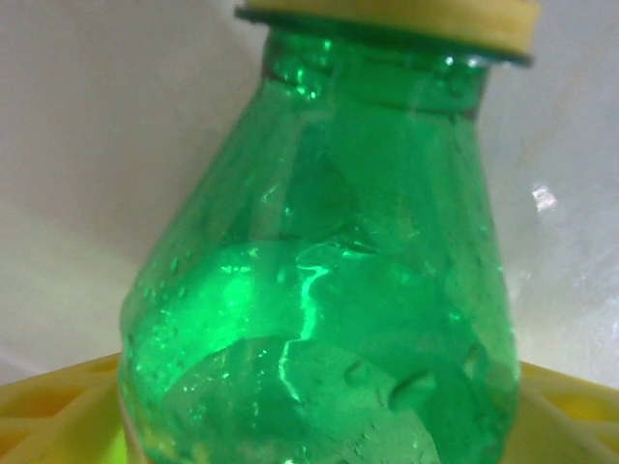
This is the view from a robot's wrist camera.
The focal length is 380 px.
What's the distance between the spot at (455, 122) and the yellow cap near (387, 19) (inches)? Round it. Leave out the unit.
1

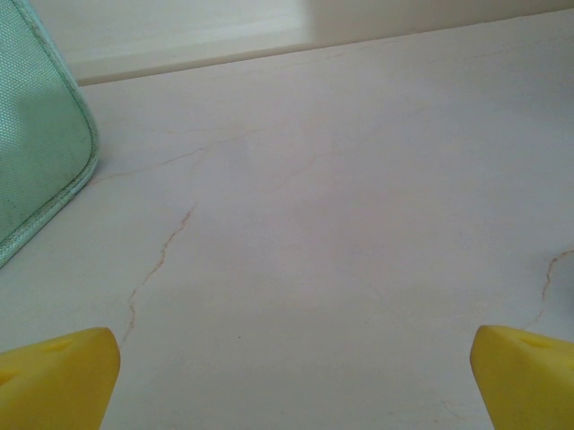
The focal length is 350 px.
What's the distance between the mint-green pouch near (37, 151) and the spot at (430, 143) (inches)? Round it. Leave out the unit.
10

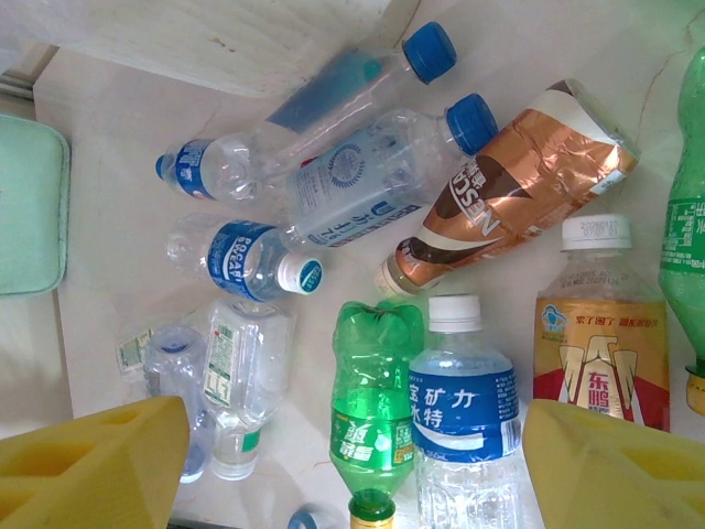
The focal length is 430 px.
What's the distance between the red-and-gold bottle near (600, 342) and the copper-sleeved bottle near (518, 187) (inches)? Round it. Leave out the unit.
3

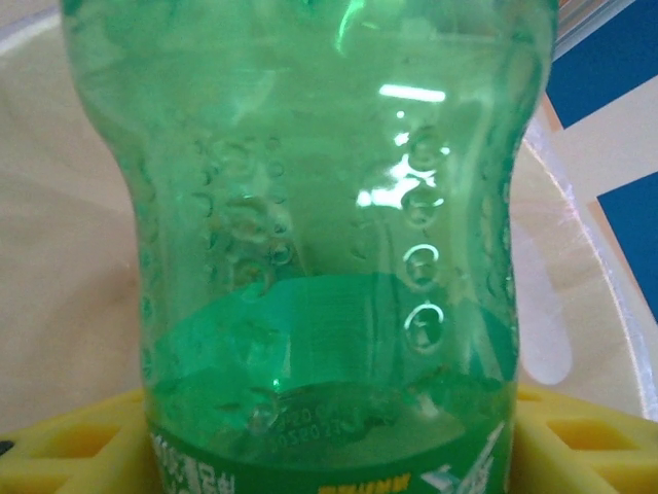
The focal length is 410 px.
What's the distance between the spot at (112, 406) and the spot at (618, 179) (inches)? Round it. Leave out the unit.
26

